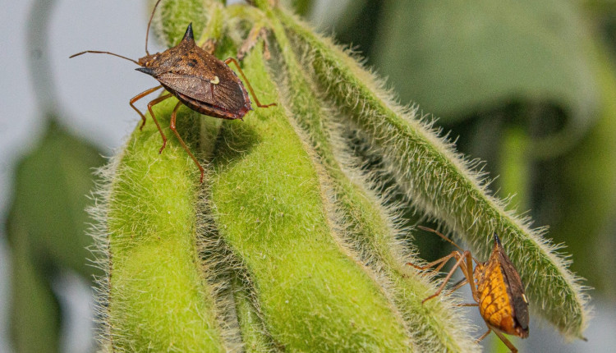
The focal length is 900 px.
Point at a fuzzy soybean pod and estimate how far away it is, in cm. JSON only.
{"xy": [369, 217], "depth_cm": 9.1}
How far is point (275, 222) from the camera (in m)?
0.086
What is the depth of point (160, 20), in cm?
10.3
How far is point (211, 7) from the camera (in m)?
0.100
